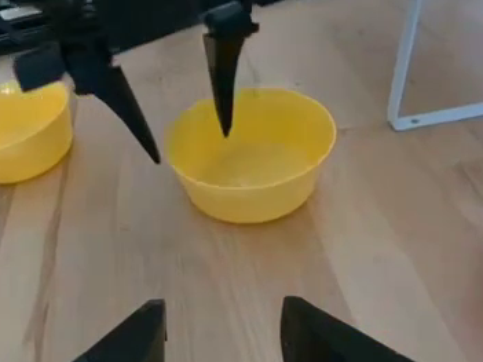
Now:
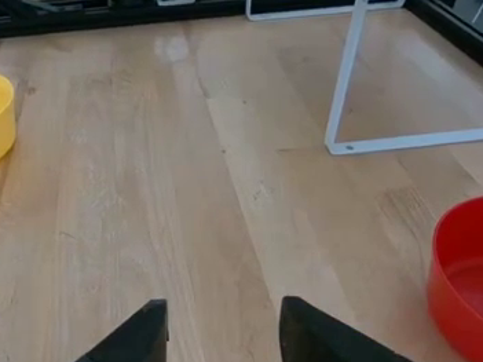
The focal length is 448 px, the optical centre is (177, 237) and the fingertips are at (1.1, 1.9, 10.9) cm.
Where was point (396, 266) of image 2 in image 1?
[477, 245]
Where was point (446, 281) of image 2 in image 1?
out of view
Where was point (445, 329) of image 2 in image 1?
out of view
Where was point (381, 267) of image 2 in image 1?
[460, 247]
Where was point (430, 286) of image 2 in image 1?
out of view
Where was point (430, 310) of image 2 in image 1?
out of view
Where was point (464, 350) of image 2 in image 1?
out of view
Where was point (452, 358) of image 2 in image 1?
out of view
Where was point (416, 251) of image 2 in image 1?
out of view
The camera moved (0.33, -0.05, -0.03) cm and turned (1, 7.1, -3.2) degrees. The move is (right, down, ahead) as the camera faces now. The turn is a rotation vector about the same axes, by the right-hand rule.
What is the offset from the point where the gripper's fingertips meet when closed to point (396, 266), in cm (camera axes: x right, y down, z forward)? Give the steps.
Match in image 1: (477, 245)
Lens distortion: small
Without the rotation = (477, 245) rotated by (-1, -7.1, 3.2) degrees = (402, 266)
Parallax in x = 402 - 396 = 6 px, too small to triangulate
Depth by eye: about 29.3 cm
Right of the camera: about 14.5 cm
Down from the camera: about 1.9 cm
From the fingertips = (right, down, depth) - fingertips = (14.5, 1.9, 29.3) - (1.1, 1.9, 10.9) = (13.4, 0.0, 18.4) cm
If I closed now, would that point be between the fingertips? no
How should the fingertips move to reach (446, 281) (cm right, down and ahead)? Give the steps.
Match in image 1: out of view, so can't triangulate
Depth by eye: about 22.7 cm
Right of the camera: about 13.8 cm
Down from the camera: about 2.2 cm
From the fingertips = (right, down, depth) - fingertips = (13.8, 2.2, 22.7) - (1.1, 1.9, 10.9) = (12.7, 0.3, 11.8) cm
If I closed now, would that point be between the fingertips? no
